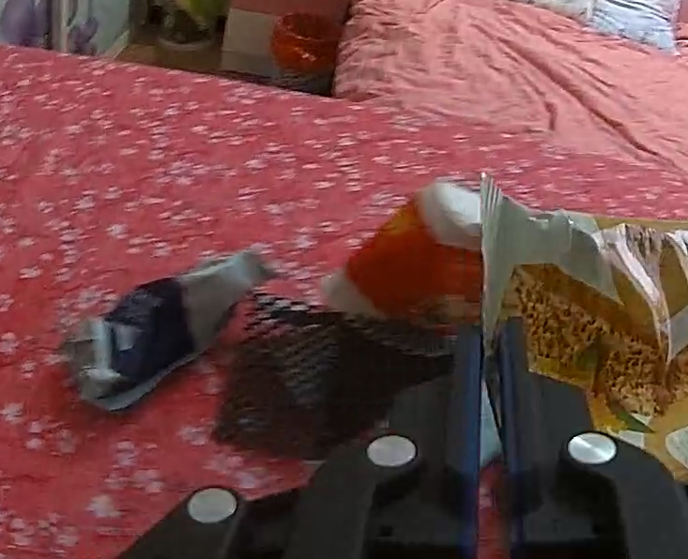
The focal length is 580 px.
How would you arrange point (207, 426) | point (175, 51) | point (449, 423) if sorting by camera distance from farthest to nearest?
1. point (175, 51)
2. point (207, 426)
3. point (449, 423)

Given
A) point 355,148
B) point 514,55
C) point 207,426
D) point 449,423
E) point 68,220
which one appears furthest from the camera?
point 514,55

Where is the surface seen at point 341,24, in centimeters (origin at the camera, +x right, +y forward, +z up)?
(-3.9, 184.1, 85.5)

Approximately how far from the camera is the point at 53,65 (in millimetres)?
457

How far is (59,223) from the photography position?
1.069ft

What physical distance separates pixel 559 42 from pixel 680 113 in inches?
17.71

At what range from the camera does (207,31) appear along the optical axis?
2.018 m

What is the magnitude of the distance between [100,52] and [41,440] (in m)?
1.904

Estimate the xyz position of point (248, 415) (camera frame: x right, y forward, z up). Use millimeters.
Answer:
(-46, 262, -63)

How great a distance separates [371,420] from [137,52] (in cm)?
208.7

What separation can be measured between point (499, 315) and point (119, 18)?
2.153m

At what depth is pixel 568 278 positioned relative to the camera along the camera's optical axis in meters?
0.133

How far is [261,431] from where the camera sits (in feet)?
0.846

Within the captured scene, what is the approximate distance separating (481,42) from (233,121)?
122.4cm

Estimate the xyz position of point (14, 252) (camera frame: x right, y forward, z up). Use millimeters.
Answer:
(-197, 301, 8)

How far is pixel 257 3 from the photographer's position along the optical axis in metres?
1.824

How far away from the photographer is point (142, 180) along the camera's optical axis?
37.0cm

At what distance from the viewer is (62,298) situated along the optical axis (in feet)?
0.948

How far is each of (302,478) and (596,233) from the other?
0.173 m

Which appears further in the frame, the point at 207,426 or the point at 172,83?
the point at 172,83

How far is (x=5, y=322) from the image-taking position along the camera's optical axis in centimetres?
26.9

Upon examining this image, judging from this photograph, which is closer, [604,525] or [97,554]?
[604,525]
